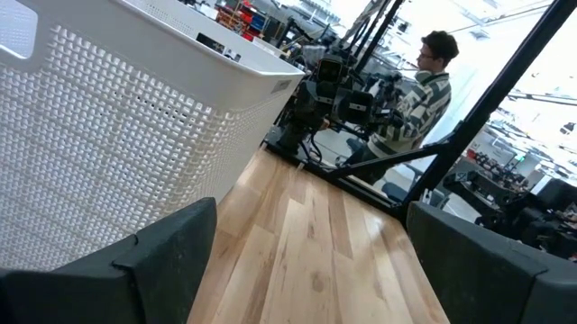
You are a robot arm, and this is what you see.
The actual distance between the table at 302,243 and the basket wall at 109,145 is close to 34.2 cm.
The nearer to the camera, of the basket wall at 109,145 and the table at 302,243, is the basket wall.
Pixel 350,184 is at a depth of 78.3 cm.
